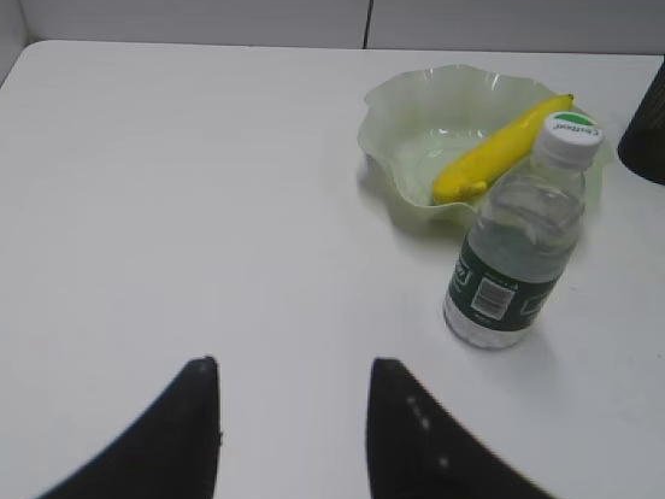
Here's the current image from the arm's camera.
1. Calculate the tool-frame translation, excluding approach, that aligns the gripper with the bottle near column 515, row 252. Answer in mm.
right: 133 millimetres, down: 54 millimetres
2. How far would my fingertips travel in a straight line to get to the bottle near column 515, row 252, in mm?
266 millimetres
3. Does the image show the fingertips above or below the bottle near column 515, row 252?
below
